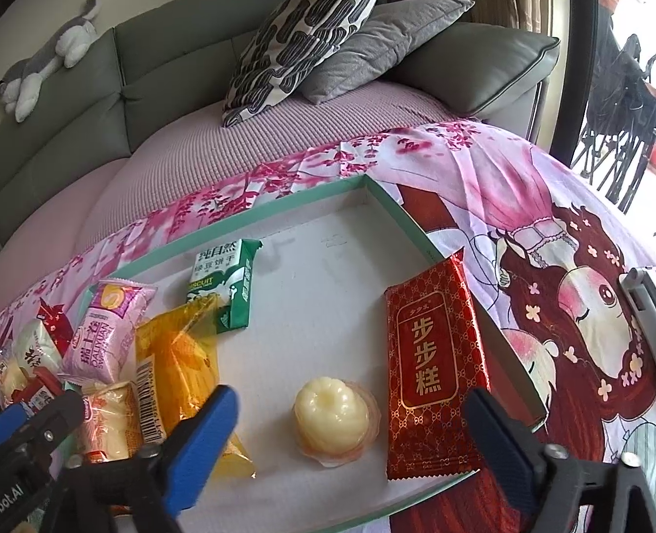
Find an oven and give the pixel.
not found
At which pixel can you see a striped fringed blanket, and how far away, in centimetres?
striped fringed blanket not visible
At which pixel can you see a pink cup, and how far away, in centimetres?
not visible
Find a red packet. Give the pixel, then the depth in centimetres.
[430, 365], 13 cm
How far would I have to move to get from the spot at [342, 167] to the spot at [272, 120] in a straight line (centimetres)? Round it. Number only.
22
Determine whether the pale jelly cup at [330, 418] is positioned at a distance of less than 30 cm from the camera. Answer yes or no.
yes
